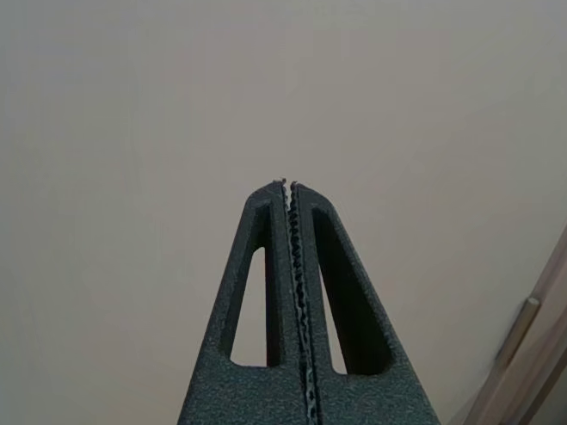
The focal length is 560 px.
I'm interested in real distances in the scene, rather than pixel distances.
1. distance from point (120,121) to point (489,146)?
0.371 m.
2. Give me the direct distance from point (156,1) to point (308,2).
0.131 m.
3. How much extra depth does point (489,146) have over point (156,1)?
0.115 m.
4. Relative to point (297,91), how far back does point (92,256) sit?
0.089 m.
